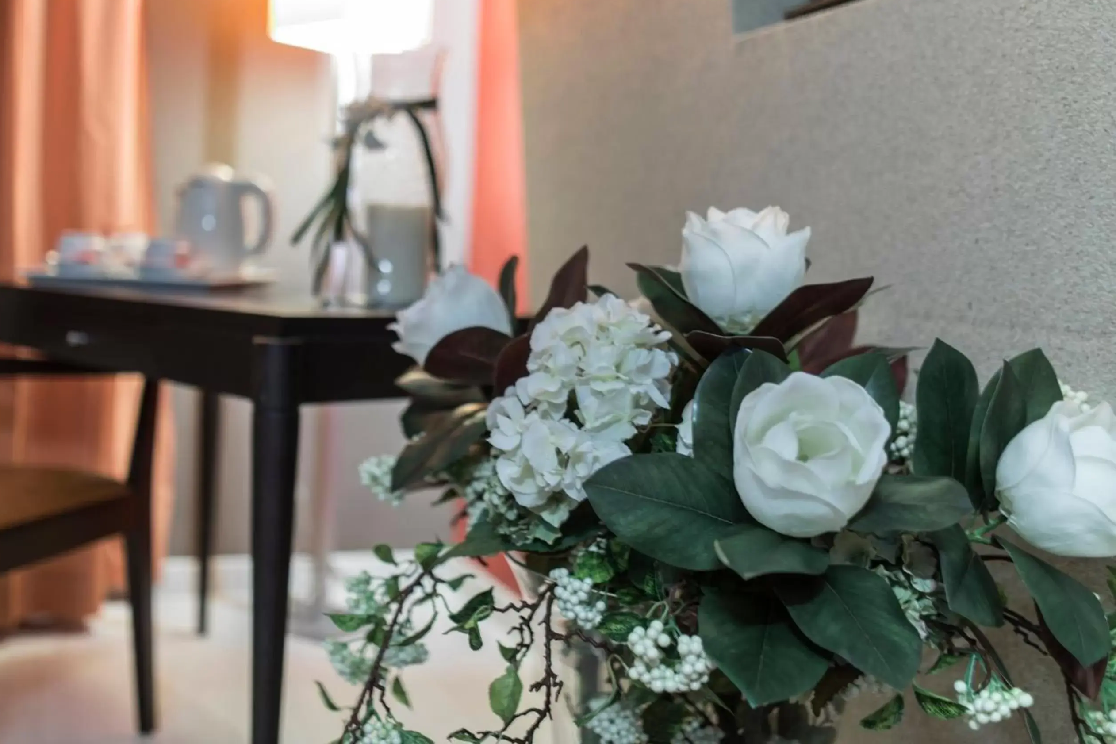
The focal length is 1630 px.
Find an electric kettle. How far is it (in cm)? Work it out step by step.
Position in the image: (222, 218)
Endpoints: (209, 165), (235, 271)
Size in the image = √((235 - 209)² + (271 - 165)²) = 109 px
Real size ≈ 21.0 cm
Distance = focal length · real size / size in the image = 1630 · 21.0 / 109 = 314.0 cm
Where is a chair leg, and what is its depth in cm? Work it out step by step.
Position in the image: (141, 617)
Endpoints: (143, 516), (146, 734)
Size in the image = √((146 - 143)² + (734 - 516)²) = 218 px
Real size ≈ 39.3 cm
Distance = focal length · real size / size in the image = 1630 · 39.3 / 218 = 293.8 cm
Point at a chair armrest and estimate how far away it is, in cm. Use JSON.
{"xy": [3, 367], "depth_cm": 307.0}
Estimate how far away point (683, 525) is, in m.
1.592
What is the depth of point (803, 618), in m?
1.557
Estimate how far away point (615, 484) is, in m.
1.605
